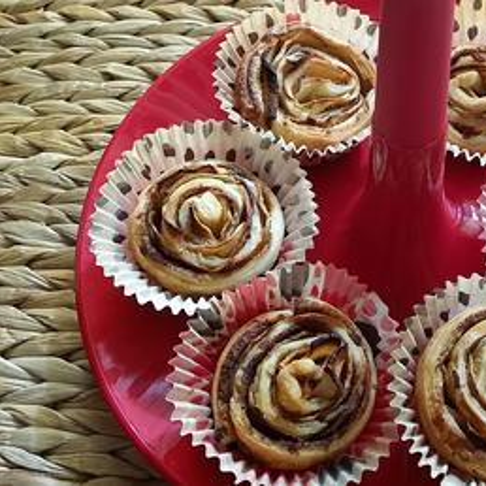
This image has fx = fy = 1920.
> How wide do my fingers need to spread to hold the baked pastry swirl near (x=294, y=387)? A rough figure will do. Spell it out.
two inches
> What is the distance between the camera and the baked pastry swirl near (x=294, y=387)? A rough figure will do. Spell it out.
twenty-three inches
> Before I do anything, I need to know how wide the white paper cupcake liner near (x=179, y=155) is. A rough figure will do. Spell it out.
three inches
